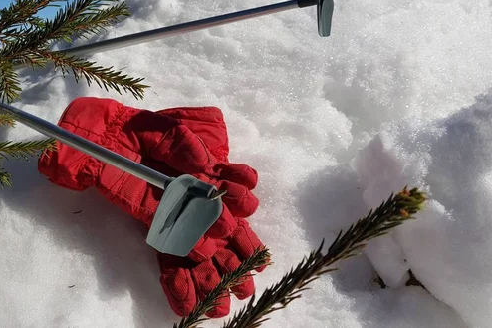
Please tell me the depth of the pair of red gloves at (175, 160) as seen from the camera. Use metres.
0.748 metres

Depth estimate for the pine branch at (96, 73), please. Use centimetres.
56.6 centimetres

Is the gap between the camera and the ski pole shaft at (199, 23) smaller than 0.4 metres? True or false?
false

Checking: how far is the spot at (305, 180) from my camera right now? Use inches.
32.3 inches

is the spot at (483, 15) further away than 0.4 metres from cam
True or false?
true

